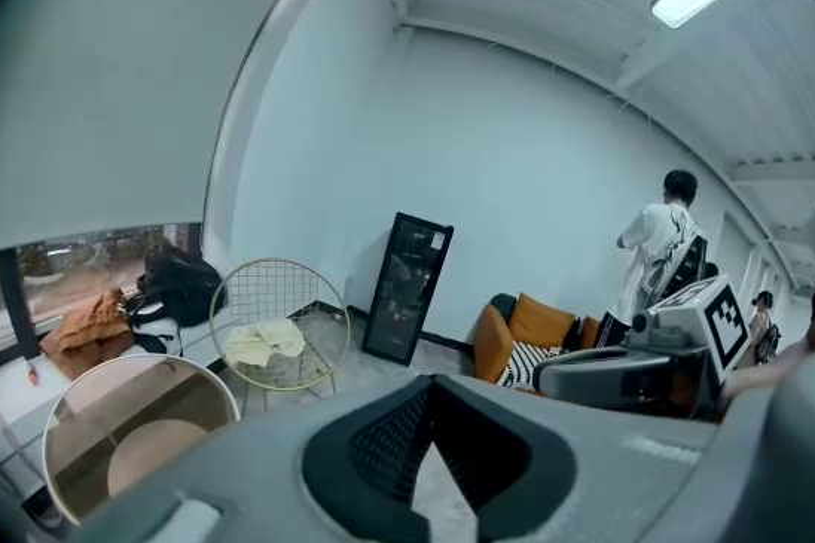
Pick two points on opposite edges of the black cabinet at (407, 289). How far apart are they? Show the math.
Physical size ≈ 38.7 cm
Endpoints: (376, 280), (432, 297)
Apparent size = sqrt((432 - 376)^2 + (297 - 280)^2) = 59 px
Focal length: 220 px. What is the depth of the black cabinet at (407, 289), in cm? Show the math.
Depth = focal length * physical size / apparent size = 220 * 38.7 / 59 = 144.3 cm
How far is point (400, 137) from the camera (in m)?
1.670
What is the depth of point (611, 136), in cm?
155.1
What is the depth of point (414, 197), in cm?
175.1
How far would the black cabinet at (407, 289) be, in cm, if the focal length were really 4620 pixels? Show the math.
Depth = focal length * physical size / apparent size = 4620 * 38.7 / 59 = 3030.4 cm
